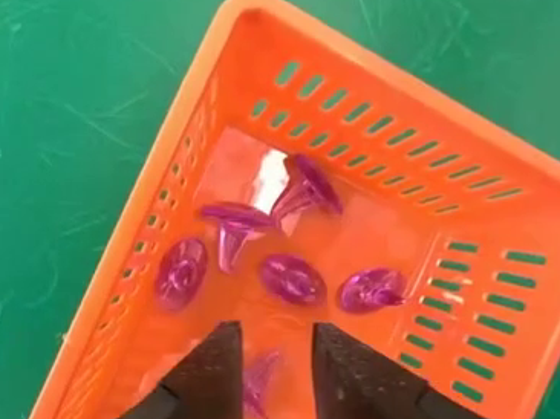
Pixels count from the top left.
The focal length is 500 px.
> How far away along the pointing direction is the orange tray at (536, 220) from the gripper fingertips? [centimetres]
3.6 centimetres.
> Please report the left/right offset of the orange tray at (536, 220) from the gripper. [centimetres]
Right by 7.4 centimetres.
